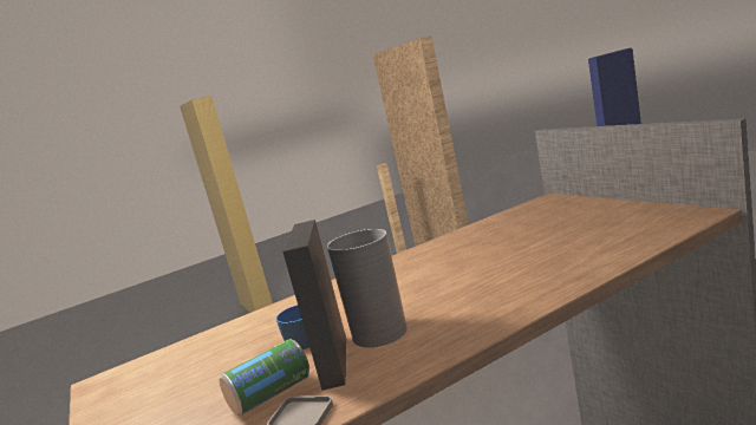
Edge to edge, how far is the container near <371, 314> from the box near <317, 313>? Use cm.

0.9cm

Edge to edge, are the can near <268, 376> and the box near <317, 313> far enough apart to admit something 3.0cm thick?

no

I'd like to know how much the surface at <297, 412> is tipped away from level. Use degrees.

0°

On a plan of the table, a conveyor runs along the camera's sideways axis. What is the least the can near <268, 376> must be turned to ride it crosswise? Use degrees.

55°

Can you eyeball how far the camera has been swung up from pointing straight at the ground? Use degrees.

77°

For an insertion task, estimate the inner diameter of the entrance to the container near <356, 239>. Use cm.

9.8cm

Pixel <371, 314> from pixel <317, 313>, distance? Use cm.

13.5cm

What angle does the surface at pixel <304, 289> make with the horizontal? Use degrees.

90°

